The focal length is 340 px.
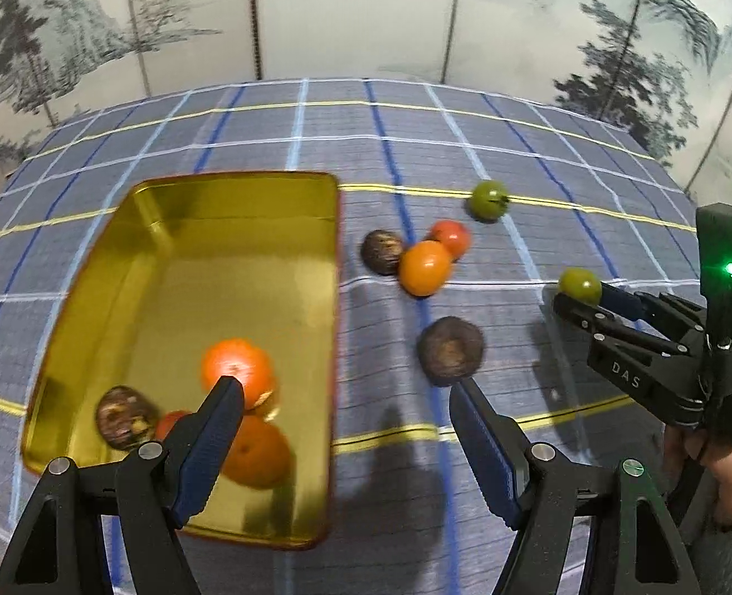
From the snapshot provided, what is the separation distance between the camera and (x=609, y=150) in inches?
18.52

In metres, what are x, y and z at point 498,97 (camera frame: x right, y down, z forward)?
(0.253, -0.369, 0.525)

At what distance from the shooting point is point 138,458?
2.51 inches

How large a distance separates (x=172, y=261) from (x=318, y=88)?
0.39 meters

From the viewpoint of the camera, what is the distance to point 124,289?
22.2 cm

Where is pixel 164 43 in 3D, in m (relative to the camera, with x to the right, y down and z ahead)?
(-0.598, -0.772, 0.687)

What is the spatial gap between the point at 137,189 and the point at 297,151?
178mm

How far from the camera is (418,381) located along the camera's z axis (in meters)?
0.20

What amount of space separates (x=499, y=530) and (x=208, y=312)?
234mm

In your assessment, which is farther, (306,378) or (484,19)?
(484,19)

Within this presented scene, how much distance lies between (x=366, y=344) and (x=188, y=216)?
19.3 cm

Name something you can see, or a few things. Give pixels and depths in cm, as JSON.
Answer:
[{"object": "gold toffee tin", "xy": [177, 270], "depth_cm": 23.8}, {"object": "brown fruit", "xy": [124, 417], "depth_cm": 14.8}]

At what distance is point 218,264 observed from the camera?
244 millimetres

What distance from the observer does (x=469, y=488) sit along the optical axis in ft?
0.55

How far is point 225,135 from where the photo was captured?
1.201 ft

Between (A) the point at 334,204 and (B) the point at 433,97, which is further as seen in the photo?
(B) the point at 433,97

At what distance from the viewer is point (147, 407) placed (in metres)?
0.16

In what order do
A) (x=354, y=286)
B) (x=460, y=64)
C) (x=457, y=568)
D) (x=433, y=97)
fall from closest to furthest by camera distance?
(x=457, y=568) < (x=354, y=286) < (x=433, y=97) < (x=460, y=64)
